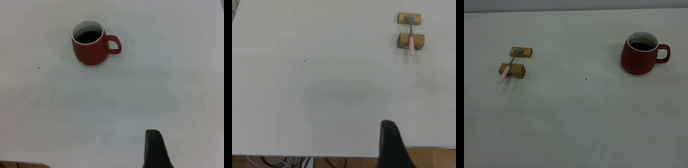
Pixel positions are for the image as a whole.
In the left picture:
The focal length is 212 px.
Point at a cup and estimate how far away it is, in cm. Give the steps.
Position in the image: (91, 43)
Endpoints: (82, 20), (104, 60)
Span in the image = √((104 − 82)² + (60 − 20)²) = 46 px
Real span ≈ 11.2 cm
Depth = focal length × real span ÷ span in the image = 212 × 11.2 ÷ 46 = 51.6 cm
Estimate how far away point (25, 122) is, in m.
0.501
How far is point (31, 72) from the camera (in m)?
0.567
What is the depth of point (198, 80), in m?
0.536
